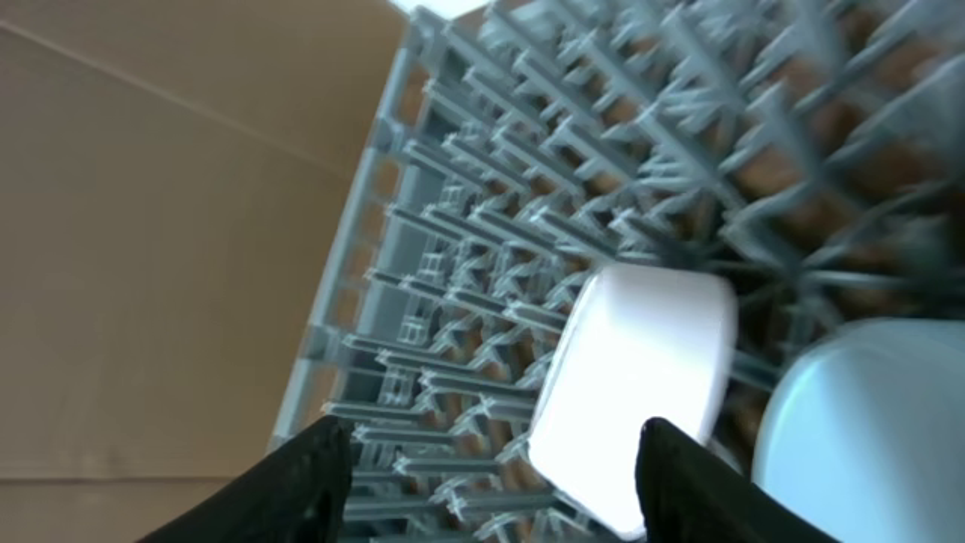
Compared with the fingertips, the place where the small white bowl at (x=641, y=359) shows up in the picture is higher.
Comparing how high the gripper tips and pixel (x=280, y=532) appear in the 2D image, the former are higher.
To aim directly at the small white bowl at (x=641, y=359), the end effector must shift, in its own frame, down.
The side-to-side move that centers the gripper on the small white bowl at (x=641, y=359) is 5.7cm to the right.
